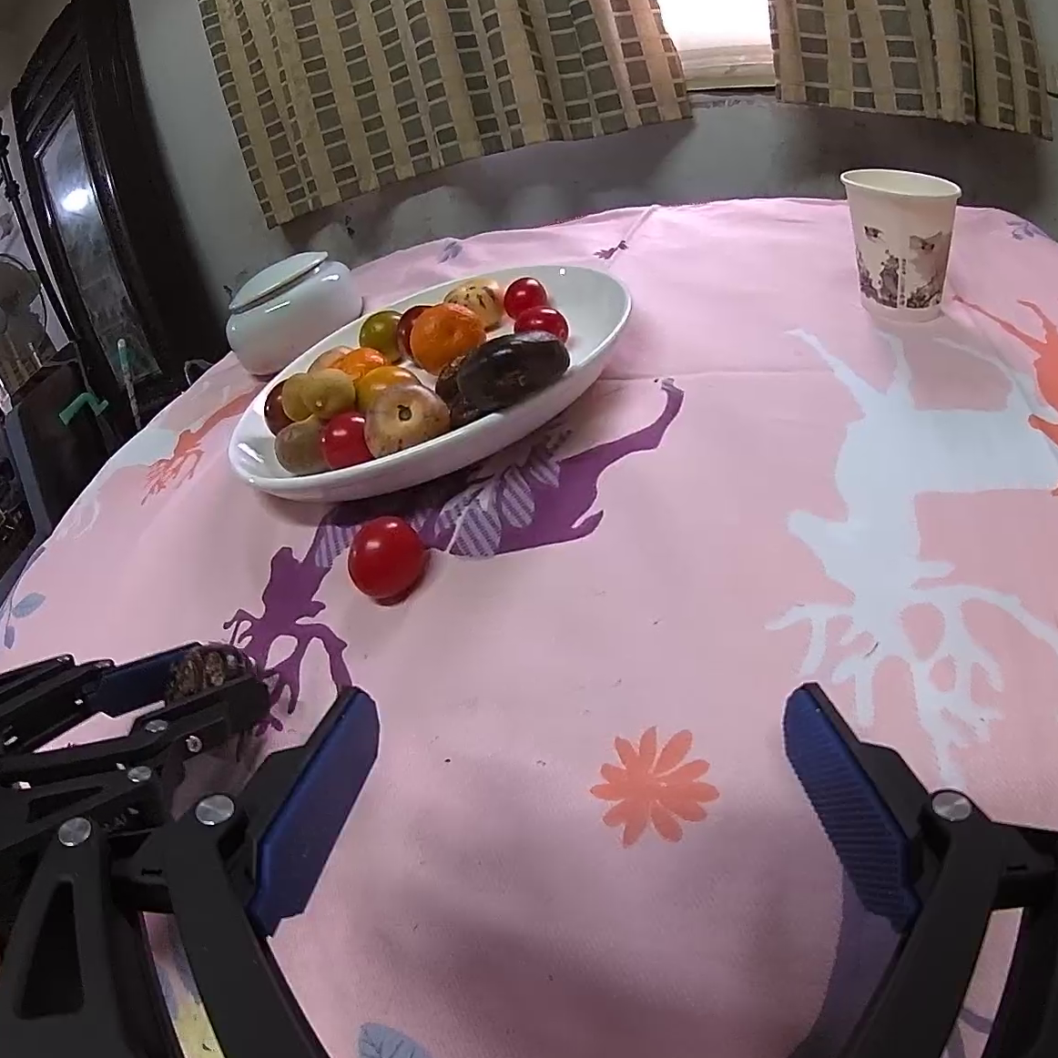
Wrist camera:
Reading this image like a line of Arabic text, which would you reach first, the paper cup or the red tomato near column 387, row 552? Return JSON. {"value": "the paper cup"}
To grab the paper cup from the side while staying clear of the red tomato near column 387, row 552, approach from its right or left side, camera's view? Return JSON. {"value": "right"}
